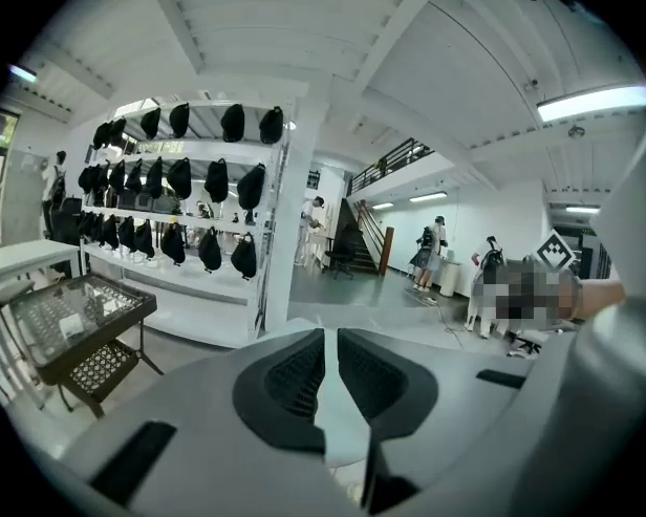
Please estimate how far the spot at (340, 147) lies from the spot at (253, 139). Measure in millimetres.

about 6287 millimetres

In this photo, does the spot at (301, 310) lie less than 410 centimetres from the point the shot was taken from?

yes

